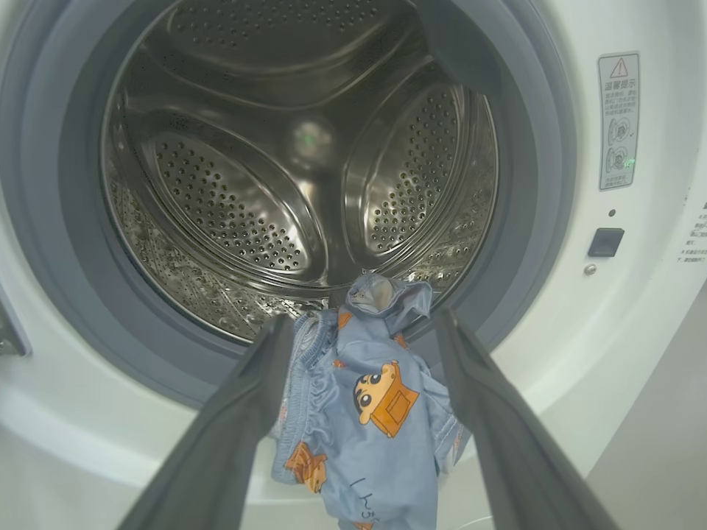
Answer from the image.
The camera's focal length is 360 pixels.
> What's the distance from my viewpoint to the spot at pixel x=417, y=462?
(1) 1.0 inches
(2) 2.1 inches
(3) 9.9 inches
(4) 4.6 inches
3
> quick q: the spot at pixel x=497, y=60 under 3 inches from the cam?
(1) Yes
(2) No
2
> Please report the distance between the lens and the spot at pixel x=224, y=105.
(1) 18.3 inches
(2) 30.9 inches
1
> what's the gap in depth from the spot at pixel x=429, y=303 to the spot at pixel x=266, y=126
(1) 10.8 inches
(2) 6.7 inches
2
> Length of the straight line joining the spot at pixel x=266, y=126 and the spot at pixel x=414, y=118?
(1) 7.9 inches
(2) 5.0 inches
1
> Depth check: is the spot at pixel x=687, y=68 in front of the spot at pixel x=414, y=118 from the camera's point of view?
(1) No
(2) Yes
2
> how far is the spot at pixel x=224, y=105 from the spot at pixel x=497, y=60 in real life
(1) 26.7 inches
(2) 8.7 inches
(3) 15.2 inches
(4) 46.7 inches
3
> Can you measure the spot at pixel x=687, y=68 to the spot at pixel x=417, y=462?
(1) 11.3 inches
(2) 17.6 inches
1
